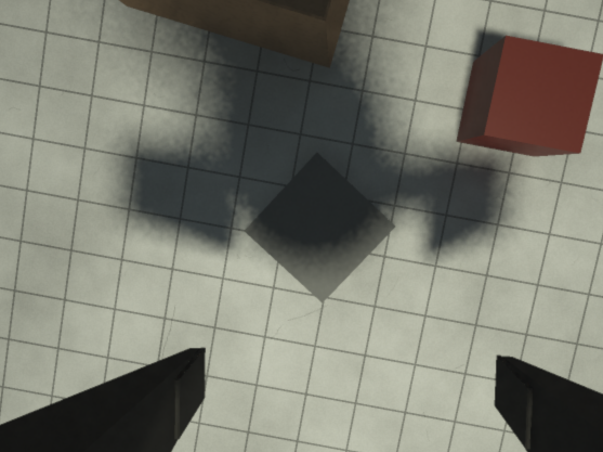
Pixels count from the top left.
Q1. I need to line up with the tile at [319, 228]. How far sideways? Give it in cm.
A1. 1.3 centimetres left

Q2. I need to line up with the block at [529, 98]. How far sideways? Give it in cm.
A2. 7.9 centimetres right

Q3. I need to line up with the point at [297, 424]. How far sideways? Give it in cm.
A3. 2.6 centimetres left

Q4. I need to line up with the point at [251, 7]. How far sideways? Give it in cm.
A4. 3.7 centimetres left

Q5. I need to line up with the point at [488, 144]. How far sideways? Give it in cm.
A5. 7.3 centimetres right

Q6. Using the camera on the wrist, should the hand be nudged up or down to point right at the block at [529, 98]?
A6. Up

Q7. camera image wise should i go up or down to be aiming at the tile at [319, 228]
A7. Up

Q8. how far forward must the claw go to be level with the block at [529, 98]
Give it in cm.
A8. 5.6 centimetres

